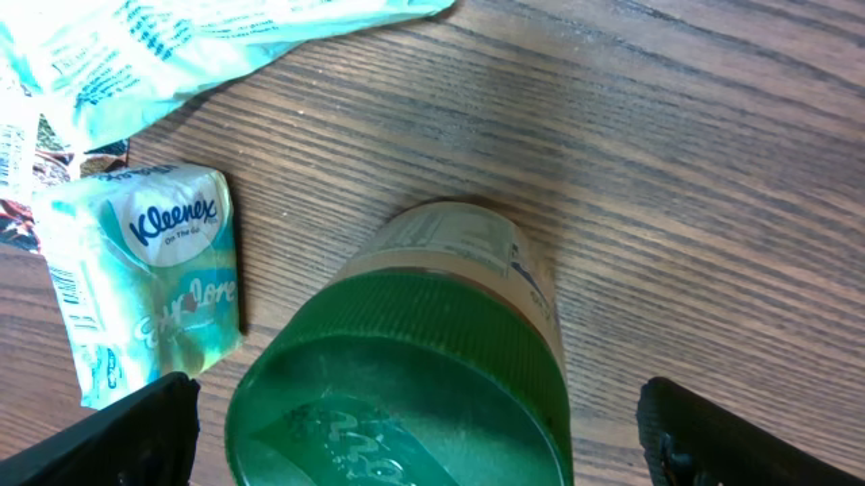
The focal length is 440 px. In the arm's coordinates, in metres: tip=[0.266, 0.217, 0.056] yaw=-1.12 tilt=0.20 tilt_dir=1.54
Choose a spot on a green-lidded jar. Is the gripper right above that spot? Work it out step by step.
Green-lidded jar: pixel (400, 392)
Going straight down, the gripper lands at: (461, 280)
Gap right in the image ~ 0.001 m
Gap up in the image ~ 0.020 m (measured in the arm's xy plane; from this camera angle, the point appears below the landing spot)
Image right, in the arm's axes = (cos(yaw), sin(yaw)) = (cos(-1.12), sin(-1.12)) = (0.436, -0.900)
Image up, in the arm's axes = (-sin(yaw), cos(yaw)) = (0.900, 0.436)
Move = gap right * image right + gap up * image up = 0.001 * (0.436, -0.900) + 0.020 * (0.900, 0.436) = (0.018, 0.008) m
Target = tip + move = (0.266, 0.217) + (0.018, 0.008) = (0.284, 0.225) m
Length of the move = sqrt(0.018**2 + 0.008**2) = 0.01970 m
Lined up (within 0.02 m)? 0.01970 < 0.02, so yes
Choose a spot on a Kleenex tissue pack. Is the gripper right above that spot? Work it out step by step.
Kleenex tissue pack: pixel (133, 223)
Going straight down, the gripper lands at: (461, 280)
Gap right in the image ~ -0.088 m
Gap up in the image ~ 0.028 m
Image right, in the arm's axes = (cos(yaw), sin(yaw)) = (cos(-1.12), sin(-1.12)) = (0.436, -0.900)
Image up, in the arm's axes = (-sin(yaw), cos(yaw)) = (0.900, 0.436)
Move = gap right * image right + gap up * image up = -0.088 * (0.436, -0.900) + 0.028 * (0.900, 0.436) = (-0.013, 0.091) m
Target = tip + move = (0.266, 0.217) + (-0.013, 0.091) = (0.253, 0.308) m
Length of the move = sqrt((-0.013)**2 + 0.091**2) = 0.092 m
Lined up (within 0.02 m)? 0.092 >= 0.02, so no
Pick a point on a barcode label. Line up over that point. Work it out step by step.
Barcode label: pixel (73, 294)
Going straight down, the gripper lands at: (461, 280)
Gap right in the image ~ -0.105 m
Gap up in the image ~ 0.008 m (measured in the arm's xy plane; from this camera angle, the point appears below the landing spot)
Image right, in the arm's axes = (cos(yaw), sin(yaw)) = (cos(-1.12), sin(-1.12)) = (0.436, -0.900)
Image up, in the arm's axes = (-sin(yaw), cos(yaw)) = (0.900, 0.436)
Move = gap right * image right + gap up * image up = -0.105 * (0.436, -0.900) + 0.008 * (0.900, 0.436) = (-0.039, 0.098) m
Target = tip + move = (0.266, 0.217) + (-0.039, 0.098) = (0.227, 0.315) m
Length of the move = sqrt((-0.039)**2 + 0.098**2) = 0.105 m
Lined up before moving (within 0.02 m)? 0.105 >= 0.02, so no
